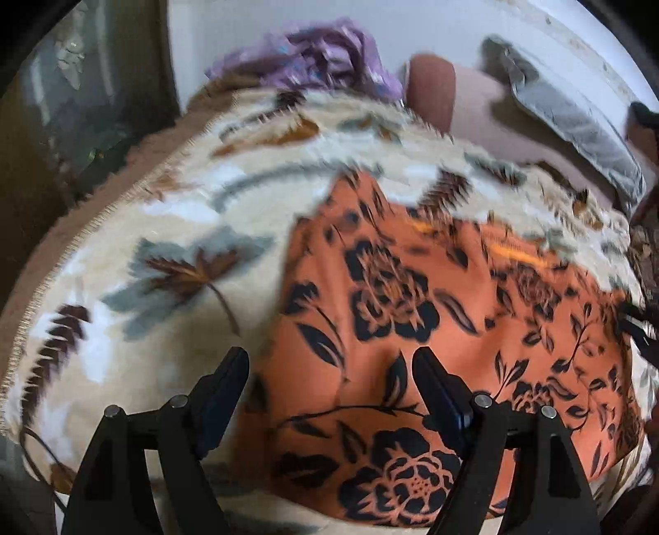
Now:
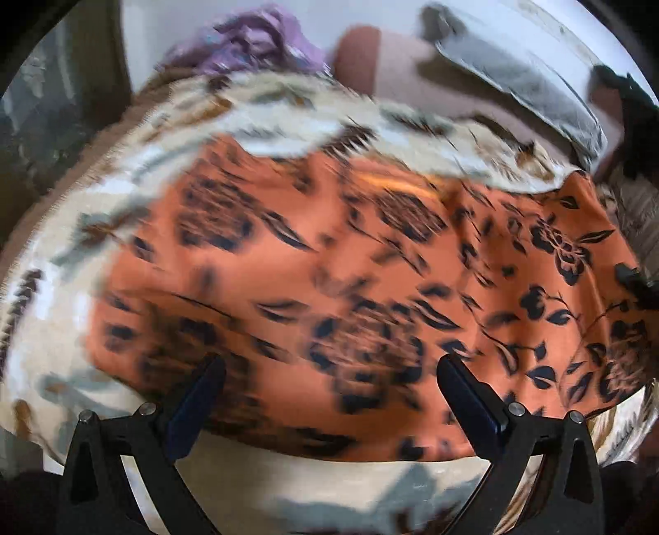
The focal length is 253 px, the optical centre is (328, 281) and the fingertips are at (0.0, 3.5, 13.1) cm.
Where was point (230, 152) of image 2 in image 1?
[375, 200]
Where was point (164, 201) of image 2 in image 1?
[327, 271]
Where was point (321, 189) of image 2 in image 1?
[479, 267]
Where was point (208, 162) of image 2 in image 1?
[361, 216]
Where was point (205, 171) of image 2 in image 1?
[364, 230]
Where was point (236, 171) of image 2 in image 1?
[385, 229]
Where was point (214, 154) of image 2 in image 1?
[362, 204]
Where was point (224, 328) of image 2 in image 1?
[426, 430]
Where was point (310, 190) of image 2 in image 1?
[468, 266]
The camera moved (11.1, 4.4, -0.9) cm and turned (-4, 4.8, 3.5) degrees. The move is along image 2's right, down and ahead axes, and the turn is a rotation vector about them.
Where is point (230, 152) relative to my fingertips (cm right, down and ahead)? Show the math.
In image 1: (375, 200)
Lens distortion: too large to triangulate
Depth by eye ≈ 20.6 cm
Right of the camera ≈ -9.5 cm
Down from the camera ≈ -12.5 cm
Offset = (right, down, depth) - fingertips = (-9.5, -12.5, 20.6) - (0.0, 3.5, 13.1) = (-9.5, -16.0, 7.5) cm
If I closed now, would that point be between the fingertips? no
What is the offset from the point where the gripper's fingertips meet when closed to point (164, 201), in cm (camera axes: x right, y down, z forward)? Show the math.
In image 1: (327, 271)
Lens distortion: too large to triangulate
Depth by eye ≈ 15.7 cm
Right of the camera ≈ -12.7 cm
Down from the camera ≈ -6.2 cm
Offset = (right, down, depth) - fingertips = (-12.7, -6.2, 15.7) - (0.0, 3.5, 13.1) = (-12.7, -9.7, 2.6) cm
If I closed now, would that point be between the fingertips? no
